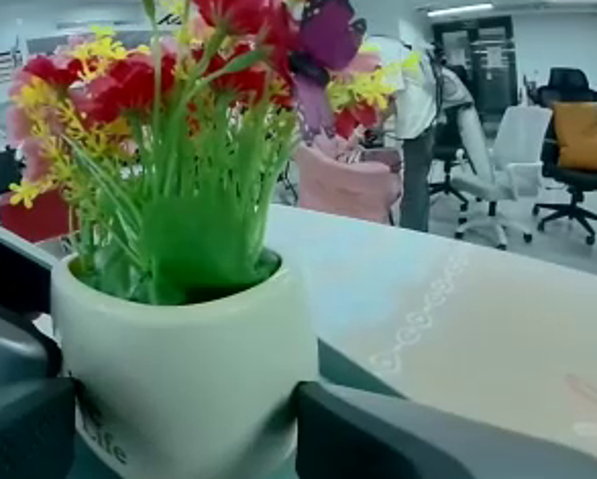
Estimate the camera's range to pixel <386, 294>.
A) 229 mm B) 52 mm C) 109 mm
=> A
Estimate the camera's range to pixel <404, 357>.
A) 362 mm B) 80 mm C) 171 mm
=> C
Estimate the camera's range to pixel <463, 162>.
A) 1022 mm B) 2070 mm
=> B
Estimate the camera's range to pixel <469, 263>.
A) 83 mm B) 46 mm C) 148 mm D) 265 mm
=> D
